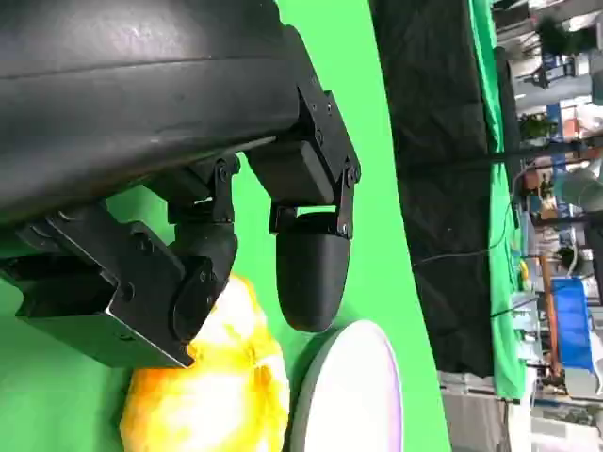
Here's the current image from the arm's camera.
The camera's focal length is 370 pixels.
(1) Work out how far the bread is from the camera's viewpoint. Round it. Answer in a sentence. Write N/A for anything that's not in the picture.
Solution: I'd estimate 16 cm.
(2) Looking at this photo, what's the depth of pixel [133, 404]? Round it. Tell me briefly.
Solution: 15 cm, roughly.
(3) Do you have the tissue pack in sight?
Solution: no
